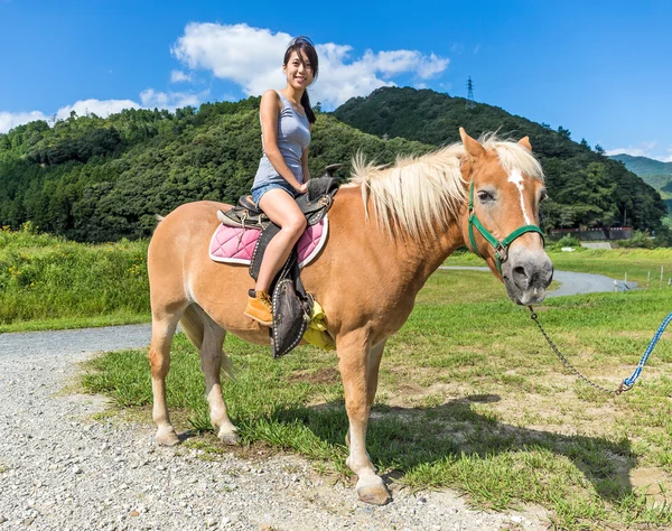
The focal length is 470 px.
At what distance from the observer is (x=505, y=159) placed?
2875 millimetres

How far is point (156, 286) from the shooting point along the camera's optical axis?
435 centimetres

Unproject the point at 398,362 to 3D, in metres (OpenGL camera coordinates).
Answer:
(0.94, -1.47, -7.08)

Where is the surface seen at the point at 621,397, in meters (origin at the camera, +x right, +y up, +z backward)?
(3.22, -1.49, -5.28)

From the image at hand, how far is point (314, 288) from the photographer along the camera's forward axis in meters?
3.40

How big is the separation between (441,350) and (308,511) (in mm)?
5213

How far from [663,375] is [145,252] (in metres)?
14.1

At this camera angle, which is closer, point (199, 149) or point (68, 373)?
point (68, 373)

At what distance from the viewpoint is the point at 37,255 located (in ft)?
43.7

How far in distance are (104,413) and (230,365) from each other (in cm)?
139

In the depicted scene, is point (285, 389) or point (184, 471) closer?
point (184, 471)

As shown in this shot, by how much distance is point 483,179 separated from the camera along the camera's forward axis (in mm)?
2924

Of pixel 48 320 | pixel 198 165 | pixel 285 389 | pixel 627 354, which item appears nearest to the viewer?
pixel 285 389

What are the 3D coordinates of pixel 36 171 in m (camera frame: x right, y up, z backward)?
(-49.38, 15.41, -77.06)

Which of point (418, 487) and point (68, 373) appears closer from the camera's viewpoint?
point (418, 487)

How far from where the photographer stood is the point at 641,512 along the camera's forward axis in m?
2.91

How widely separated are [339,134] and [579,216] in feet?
136

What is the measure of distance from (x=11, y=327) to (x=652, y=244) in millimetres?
72912

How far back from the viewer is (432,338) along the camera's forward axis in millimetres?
8750

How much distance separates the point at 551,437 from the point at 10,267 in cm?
1390

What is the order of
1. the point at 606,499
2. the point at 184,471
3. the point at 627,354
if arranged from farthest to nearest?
the point at 627,354 → the point at 184,471 → the point at 606,499

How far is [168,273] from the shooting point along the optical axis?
4277mm

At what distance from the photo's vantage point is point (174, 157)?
6500 centimetres
